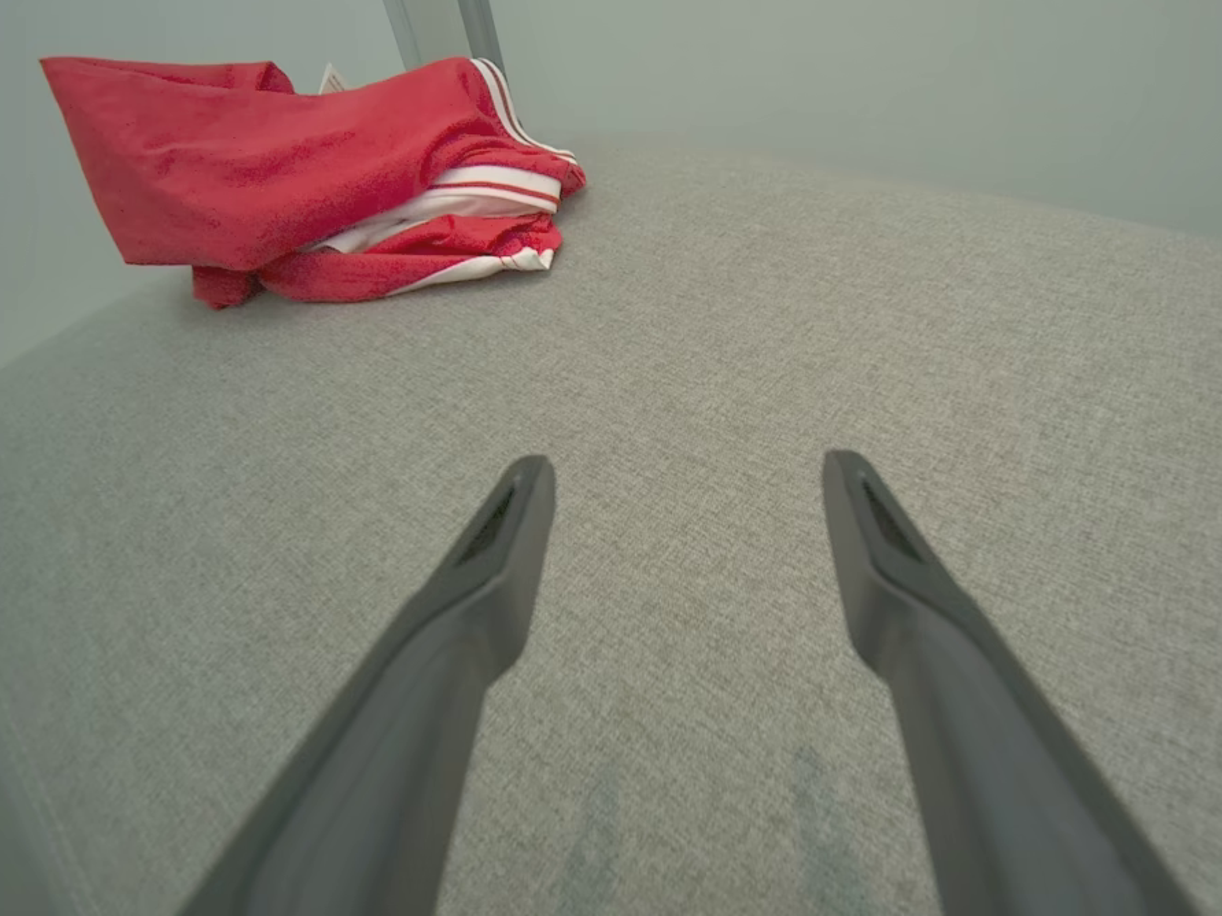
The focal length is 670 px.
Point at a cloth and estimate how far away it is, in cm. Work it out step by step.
Position in the image: (372, 191)
Edges: (88, 182), (583, 183)
Size in pixels = sqrt((583 - 88)^2 + (183 - 182)^2) = 495 px
Physical size: about 24.1 cm
Distance = focal length * physical size / size in pixels = 670 * 24.1 / 495 = 32.6 cm
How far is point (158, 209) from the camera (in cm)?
30.3
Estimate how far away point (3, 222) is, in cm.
62.9
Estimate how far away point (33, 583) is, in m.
0.251
